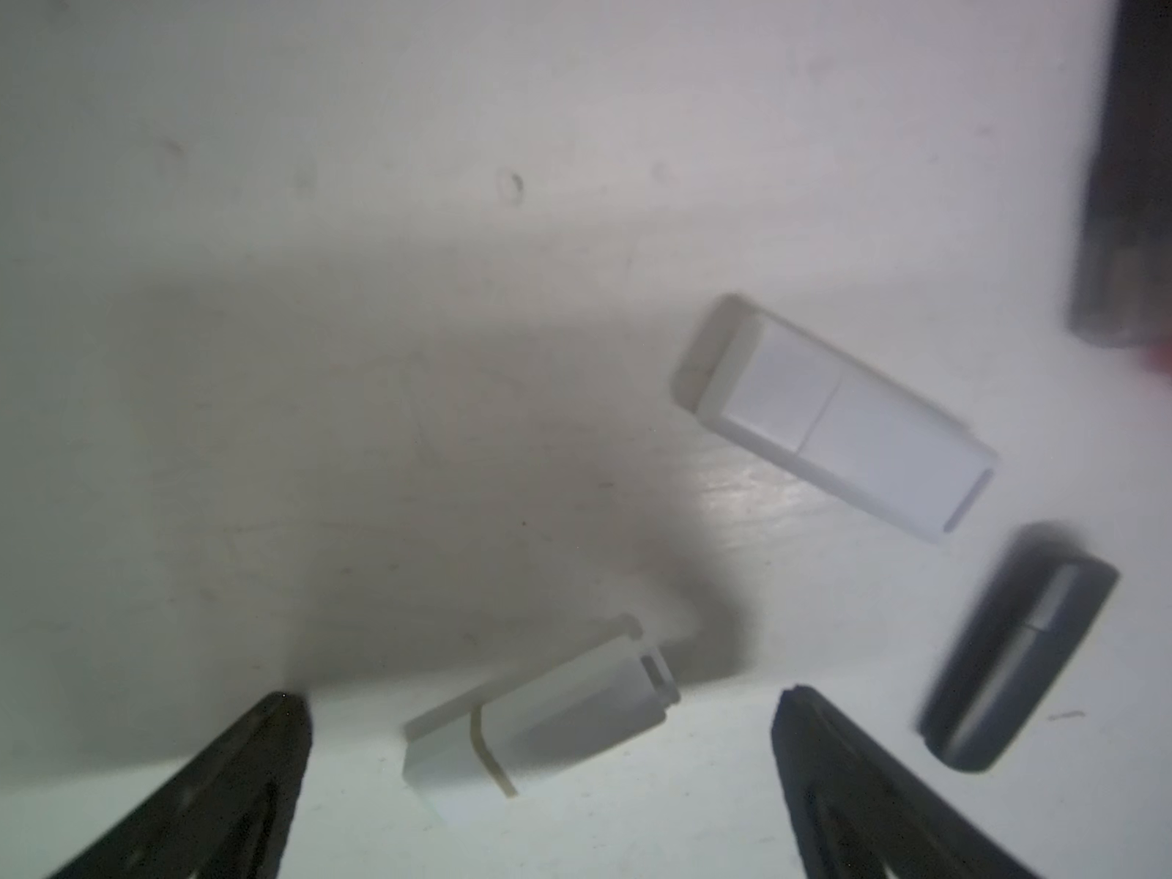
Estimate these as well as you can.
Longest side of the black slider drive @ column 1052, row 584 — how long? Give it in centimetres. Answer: Best guess, 5.3 cm.
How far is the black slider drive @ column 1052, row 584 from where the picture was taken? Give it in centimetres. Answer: Close to 9.7 cm.
